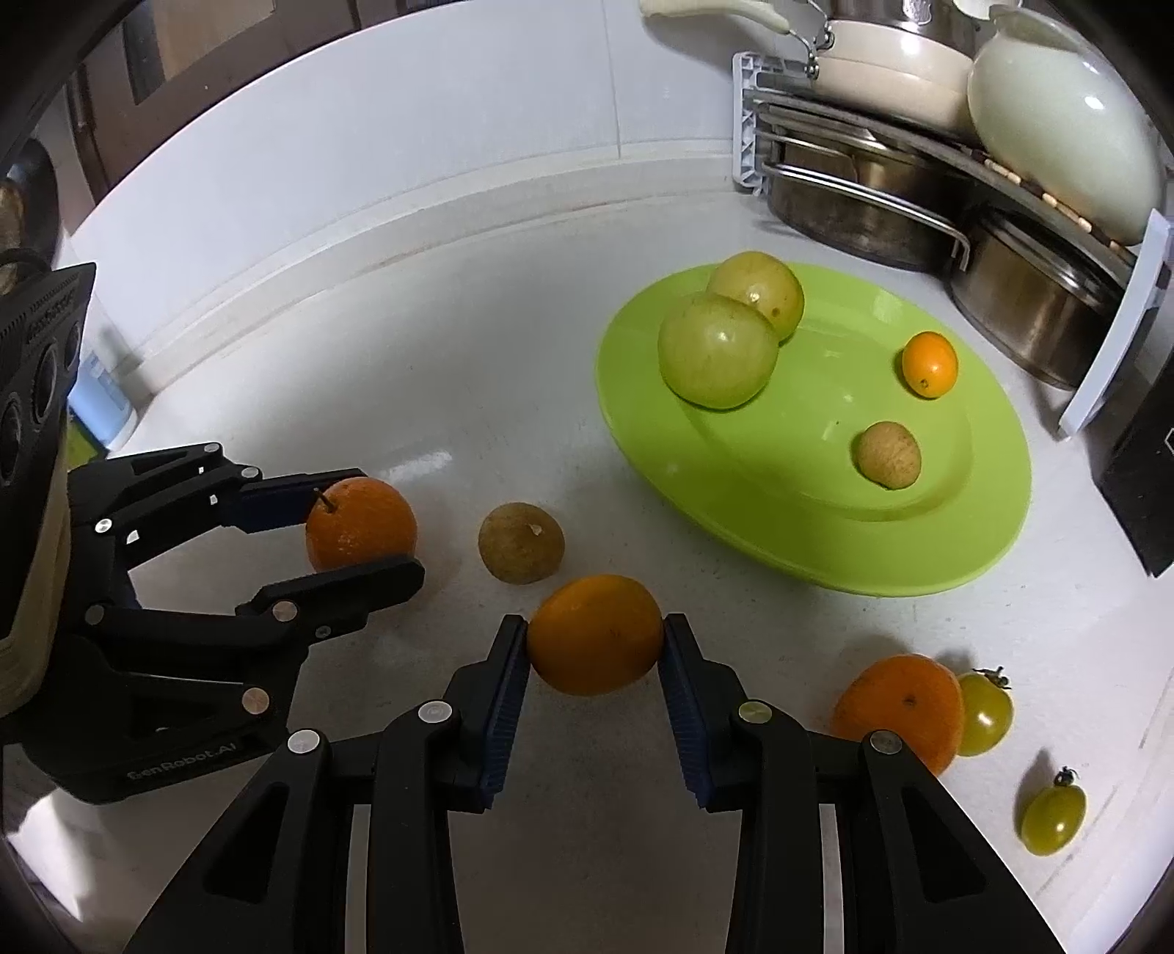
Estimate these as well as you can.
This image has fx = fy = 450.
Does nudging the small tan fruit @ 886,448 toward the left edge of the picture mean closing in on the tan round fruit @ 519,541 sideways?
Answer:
Yes
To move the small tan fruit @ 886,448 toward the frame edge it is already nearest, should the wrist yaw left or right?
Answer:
Left
